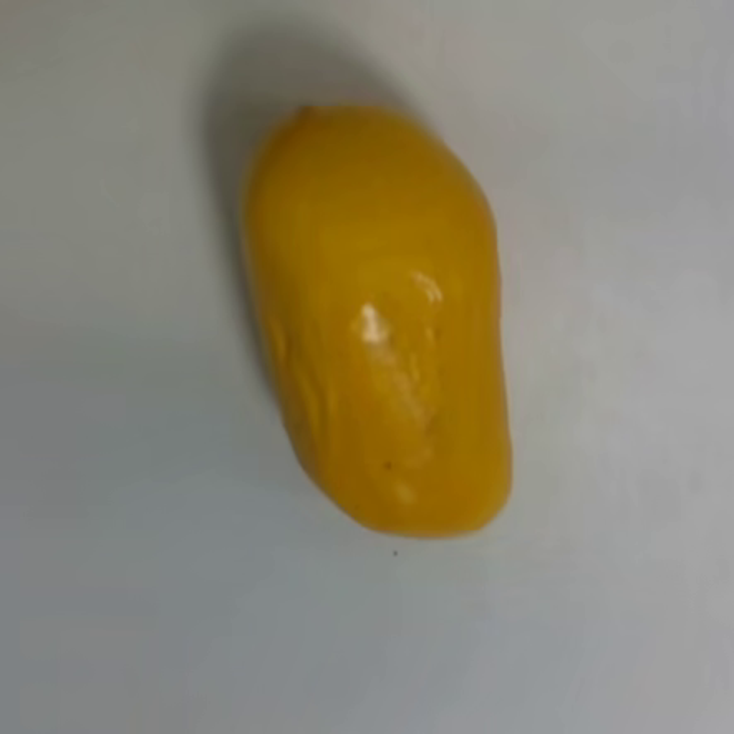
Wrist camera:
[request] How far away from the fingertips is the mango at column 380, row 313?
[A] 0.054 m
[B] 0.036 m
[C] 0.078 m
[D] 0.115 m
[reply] D
